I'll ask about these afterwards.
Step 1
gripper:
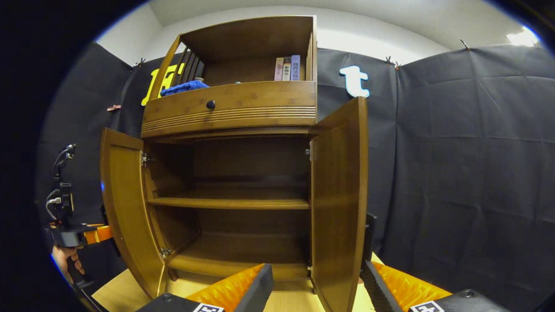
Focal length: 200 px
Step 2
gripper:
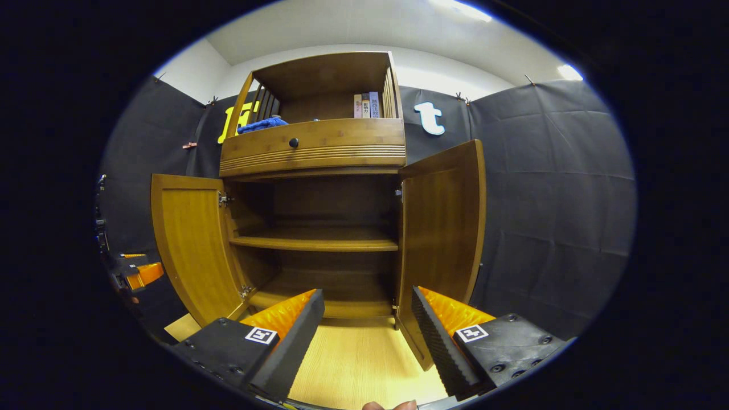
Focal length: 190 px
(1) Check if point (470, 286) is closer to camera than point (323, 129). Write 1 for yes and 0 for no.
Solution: 1
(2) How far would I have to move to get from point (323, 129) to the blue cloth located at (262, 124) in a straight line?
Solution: 21.9 cm
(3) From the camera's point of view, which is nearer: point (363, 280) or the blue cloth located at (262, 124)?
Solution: The blue cloth located at (262, 124)
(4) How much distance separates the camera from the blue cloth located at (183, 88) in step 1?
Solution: 54.9 cm
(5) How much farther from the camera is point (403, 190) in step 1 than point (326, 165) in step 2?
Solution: 59.0 cm
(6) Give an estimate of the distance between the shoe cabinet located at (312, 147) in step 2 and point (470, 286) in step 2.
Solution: 46.4 cm
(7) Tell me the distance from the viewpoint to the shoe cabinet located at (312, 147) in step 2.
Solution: 42.8 cm
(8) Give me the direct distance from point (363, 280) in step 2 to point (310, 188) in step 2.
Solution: 53.9 cm
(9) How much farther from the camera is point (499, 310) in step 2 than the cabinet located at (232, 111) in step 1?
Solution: 27.7 cm
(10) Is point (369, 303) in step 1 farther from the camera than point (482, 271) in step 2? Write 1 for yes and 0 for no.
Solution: 0
